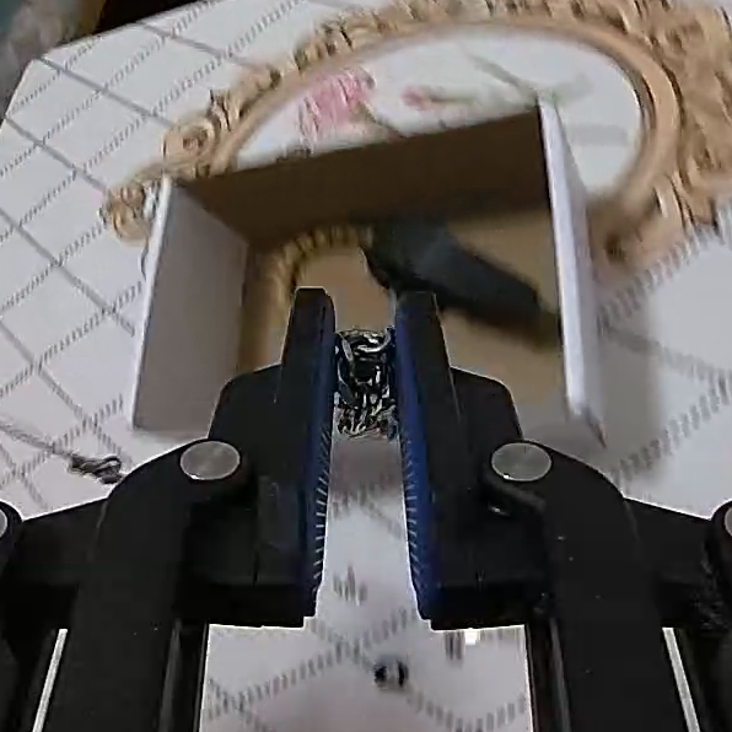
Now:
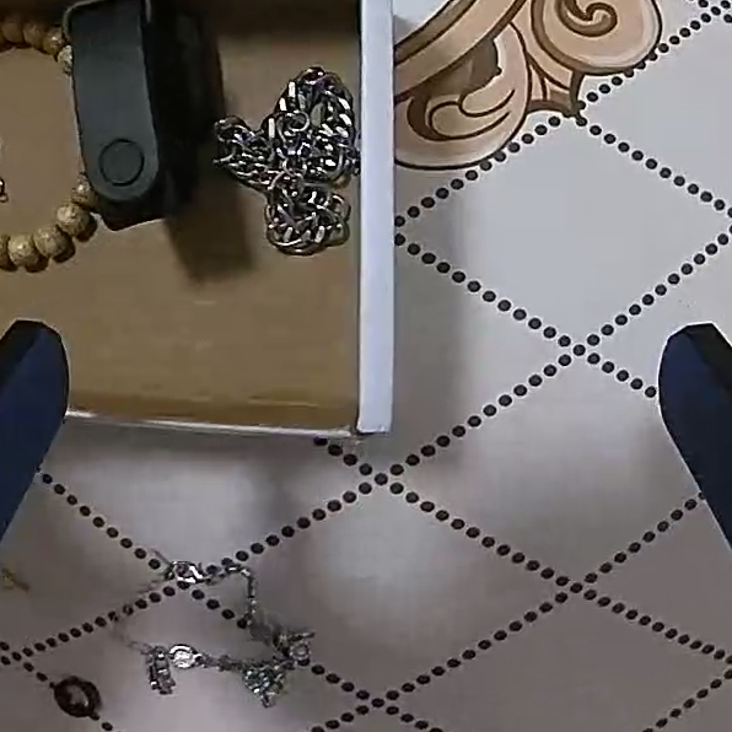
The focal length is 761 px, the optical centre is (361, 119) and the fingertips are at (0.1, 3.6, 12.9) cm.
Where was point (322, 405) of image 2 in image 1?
[551, 434]
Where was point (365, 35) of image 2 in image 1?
[553, 203]
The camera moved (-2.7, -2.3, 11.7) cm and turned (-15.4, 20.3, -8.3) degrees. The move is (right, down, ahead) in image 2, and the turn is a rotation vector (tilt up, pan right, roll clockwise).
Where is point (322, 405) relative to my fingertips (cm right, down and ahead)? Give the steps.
Match in image 1: (551, 434)
Lens distortion: too large to triangulate
Estimated depth ≈ 18.2 cm
Right of the camera ≈ -1.0 cm
Down from the camera ≈ 7.2 cm
From the fingertips = (right, down, depth) - fingertips = (-1.0, 7.2, 18.2) - (0.1, 3.6, 12.9) = (-1.1, 3.6, 5.3) cm
Between the fingers? no
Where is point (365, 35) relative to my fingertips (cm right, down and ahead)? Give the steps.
Match in image 1: (553, 203)
Lens distortion: too large to triangulate
Estimated depth ≈ 14.8 cm
Right of the camera = (x - centre x) × depth / focal length = (365 - 361) × 14.8 / 761 = 0.1 cm
Down from the camera = (y - centre y) × depth / focal length = (35 - 119) × 14.8 / 761 = -1.6 cm
From the fingertips = (right, down, depth) - fingertips = (0.1, -1.6, 14.8) - (0.1, 3.6, 12.9) = (0.0, -5.2, 1.9) cm
Between the fingers? no
